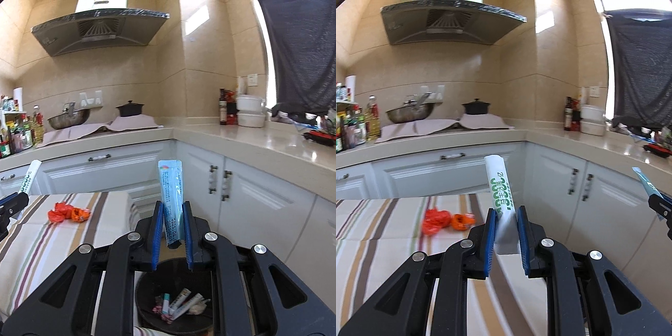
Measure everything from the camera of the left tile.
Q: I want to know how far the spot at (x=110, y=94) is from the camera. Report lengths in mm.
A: about 1148 mm
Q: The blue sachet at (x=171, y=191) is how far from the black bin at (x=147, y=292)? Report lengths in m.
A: about 0.460 m
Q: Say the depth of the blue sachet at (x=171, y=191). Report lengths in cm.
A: about 12.9 cm
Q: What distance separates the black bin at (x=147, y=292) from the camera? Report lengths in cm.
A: about 38.8 cm
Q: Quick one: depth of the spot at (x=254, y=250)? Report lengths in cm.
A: about 6.1 cm
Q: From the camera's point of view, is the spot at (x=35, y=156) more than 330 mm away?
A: yes
